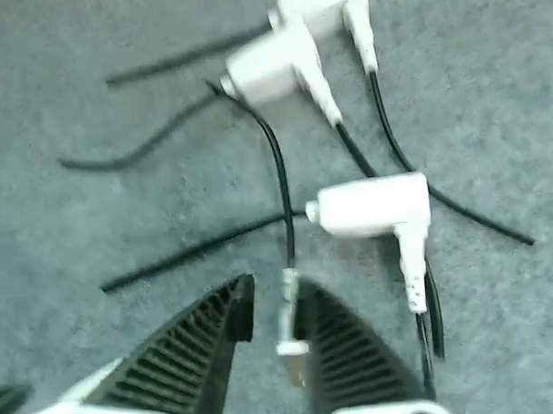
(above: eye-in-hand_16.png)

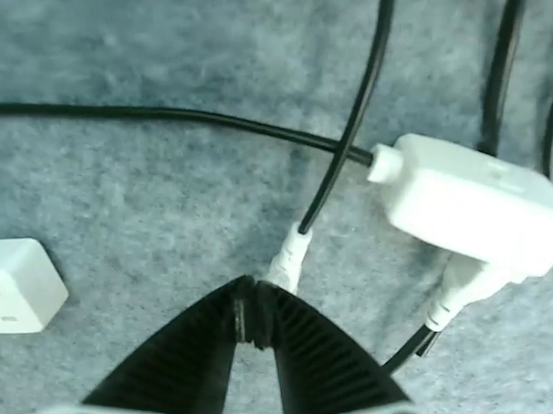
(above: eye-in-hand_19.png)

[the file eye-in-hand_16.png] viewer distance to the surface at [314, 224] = 0.216m
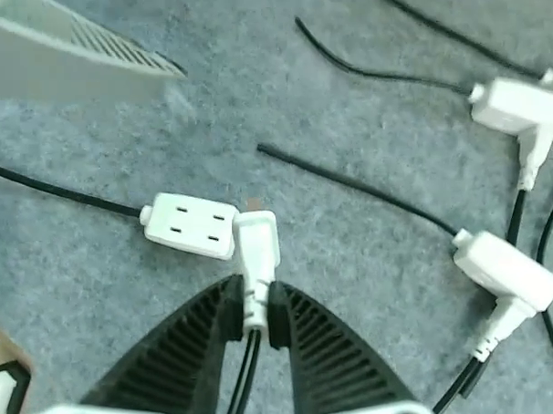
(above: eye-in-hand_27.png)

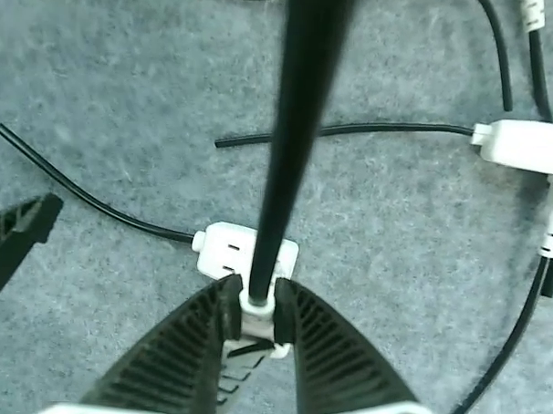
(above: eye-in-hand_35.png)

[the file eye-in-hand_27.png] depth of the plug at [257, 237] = 0.131m
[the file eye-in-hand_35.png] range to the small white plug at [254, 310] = 0.117m
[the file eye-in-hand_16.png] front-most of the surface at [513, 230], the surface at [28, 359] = the surface at [513, 230]
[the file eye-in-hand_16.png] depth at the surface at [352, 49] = 0.239m
